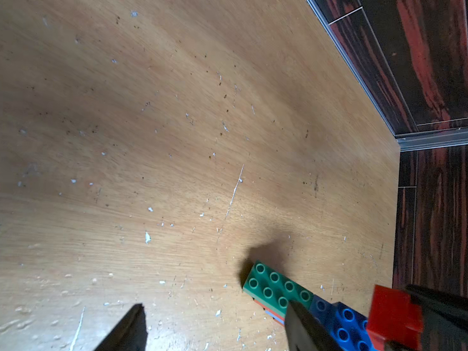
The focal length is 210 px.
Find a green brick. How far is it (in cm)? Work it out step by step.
Position in the image: (274, 293)
Opposite edges: (268, 307), (286, 277)
Size in the image = √((286 − 268)² + (307 − 277)²) = 35 px
True size ≈ 3.4 cm
Depth = focal length × true size / size in the image = 210 × 3.4 / 35 = 20.4 cm
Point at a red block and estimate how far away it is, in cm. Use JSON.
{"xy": [394, 317], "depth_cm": 14.7}
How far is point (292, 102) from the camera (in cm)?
30.4
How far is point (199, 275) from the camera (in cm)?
20.3
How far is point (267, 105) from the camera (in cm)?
26.9
